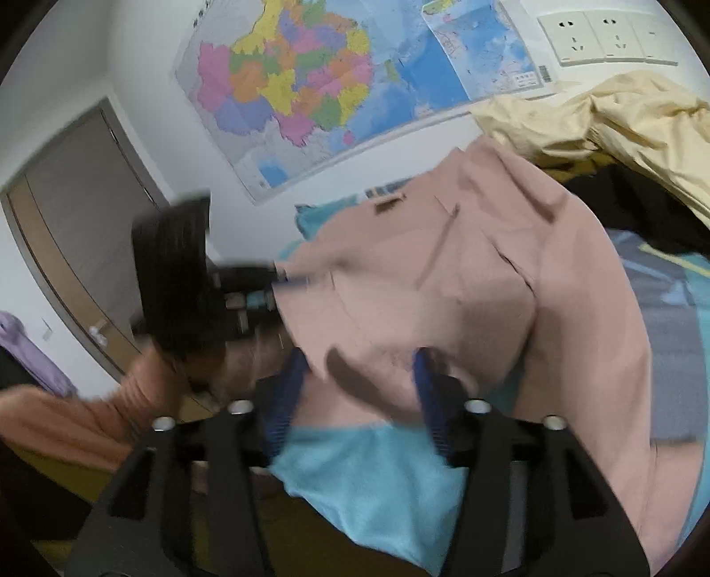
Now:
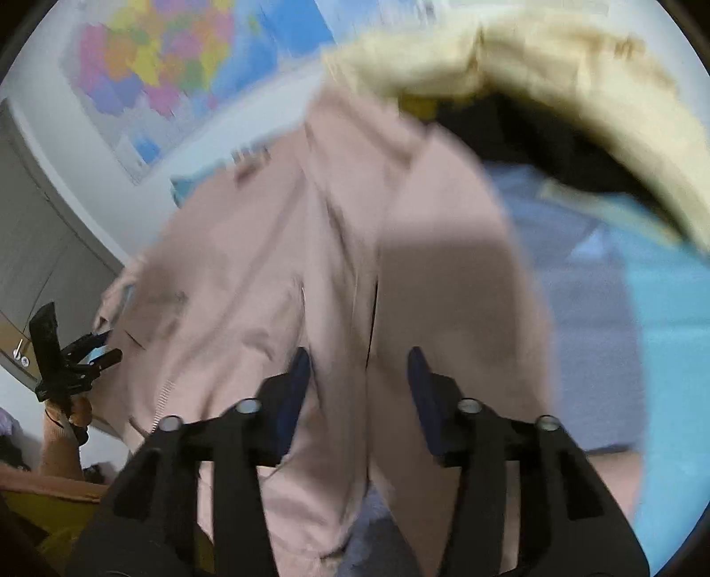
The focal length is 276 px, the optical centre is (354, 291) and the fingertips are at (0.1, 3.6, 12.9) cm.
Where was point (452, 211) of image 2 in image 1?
[584, 261]
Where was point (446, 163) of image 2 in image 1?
[579, 221]
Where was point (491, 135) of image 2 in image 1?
[606, 197]
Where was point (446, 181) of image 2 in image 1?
[579, 236]
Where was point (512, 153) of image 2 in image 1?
[621, 215]
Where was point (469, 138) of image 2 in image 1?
[589, 199]
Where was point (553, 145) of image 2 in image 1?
[651, 209]
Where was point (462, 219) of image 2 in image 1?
[595, 267]
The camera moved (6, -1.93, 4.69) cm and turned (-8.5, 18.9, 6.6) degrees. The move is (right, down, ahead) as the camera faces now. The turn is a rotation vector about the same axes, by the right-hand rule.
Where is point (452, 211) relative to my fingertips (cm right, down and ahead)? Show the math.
In image 1: (584, 261)
Lens distortion: too large to triangulate
Depth by eye ≈ 14.0 cm
Right of the camera ≈ 5.4 cm
Down from the camera ≈ -4.4 cm
Offset = (right, down, depth) - fingertips = (5.4, -4.4, 14.0) - (0.1, 3.6, 12.9) = (5.3, -8.0, 1.1) cm
Is that point where the fingertips would close? no
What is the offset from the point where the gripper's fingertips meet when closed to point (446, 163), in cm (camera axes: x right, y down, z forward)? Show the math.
In image 1: (579, 221)
Lens distortion: too large to triangulate
Depth by eye ≈ 14.5 cm
Right of the camera ≈ 5.5 cm
Down from the camera ≈ -7.6 cm
Offset = (right, down, depth) - fingertips = (5.5, -7.6, 14.5) - (0.1, 3.6, 12.9) = (5.4, -11.2, 1.6) cm
Is that point where the fingertips would close? no
